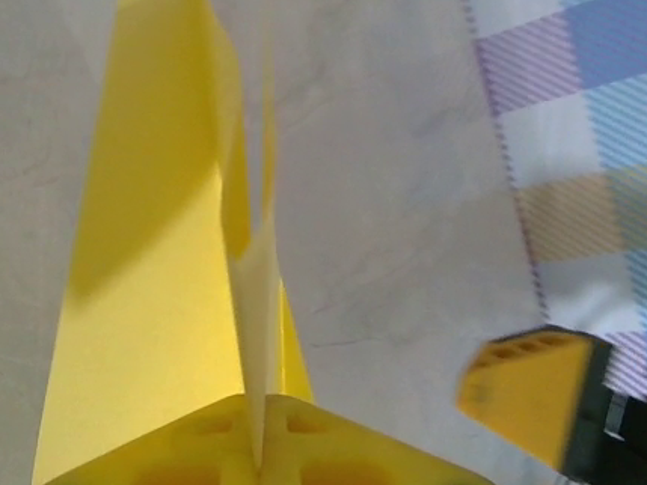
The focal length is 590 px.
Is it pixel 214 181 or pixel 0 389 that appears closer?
pixel 0 389

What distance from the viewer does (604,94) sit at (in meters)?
0.637

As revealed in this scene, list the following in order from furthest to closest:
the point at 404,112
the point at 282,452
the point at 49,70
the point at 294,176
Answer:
the point at 404,112
the point at 294,176
the point at 49,70
the point at 282,452

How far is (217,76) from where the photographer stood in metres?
0.272

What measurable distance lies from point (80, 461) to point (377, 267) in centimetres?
22.2

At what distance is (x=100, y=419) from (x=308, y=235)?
151 millimetres

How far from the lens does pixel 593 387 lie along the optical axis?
267mm

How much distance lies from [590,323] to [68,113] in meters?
0.636

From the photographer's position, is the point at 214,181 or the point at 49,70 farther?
the point at 214,181

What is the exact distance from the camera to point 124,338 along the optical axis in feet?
0.680

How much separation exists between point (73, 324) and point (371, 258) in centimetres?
21.0

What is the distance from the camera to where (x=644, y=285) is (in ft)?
2.157

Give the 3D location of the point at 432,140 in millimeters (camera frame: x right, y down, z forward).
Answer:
(85, -81, 478)

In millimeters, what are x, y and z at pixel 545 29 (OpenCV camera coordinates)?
(237, -230, 650)

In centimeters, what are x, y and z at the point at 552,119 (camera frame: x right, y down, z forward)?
(24.7, -13.4, 66.6)

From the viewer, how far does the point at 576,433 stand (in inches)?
10.55

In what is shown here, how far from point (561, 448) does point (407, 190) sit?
0.205m

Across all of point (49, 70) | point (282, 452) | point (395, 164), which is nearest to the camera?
point (282, 452)

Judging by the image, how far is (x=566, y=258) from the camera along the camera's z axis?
27.14 inches

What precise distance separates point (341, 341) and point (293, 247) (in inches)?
2.41

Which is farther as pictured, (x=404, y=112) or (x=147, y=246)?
(x=404, y=112)

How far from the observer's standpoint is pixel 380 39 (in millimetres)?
431

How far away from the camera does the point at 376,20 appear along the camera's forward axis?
43.1cm
